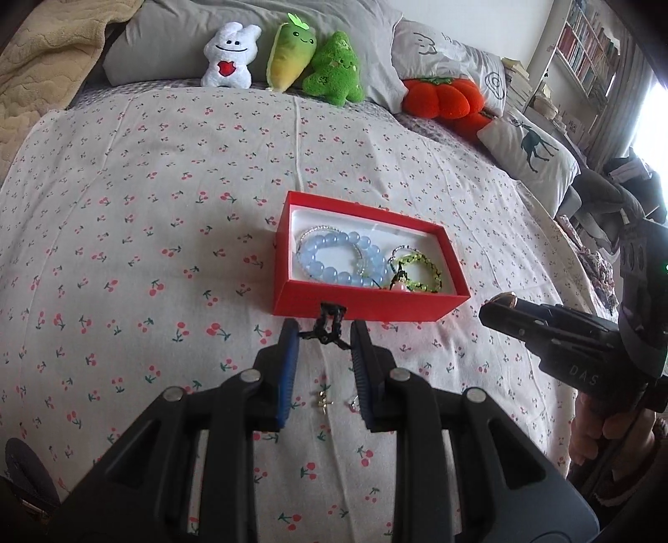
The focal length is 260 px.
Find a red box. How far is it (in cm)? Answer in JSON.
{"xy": [295, 298], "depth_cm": 18.6}
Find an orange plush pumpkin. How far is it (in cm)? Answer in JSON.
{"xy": [453, 100], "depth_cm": 63.5}
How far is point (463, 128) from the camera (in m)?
0.72
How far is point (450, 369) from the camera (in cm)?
22.0
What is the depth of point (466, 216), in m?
0.42
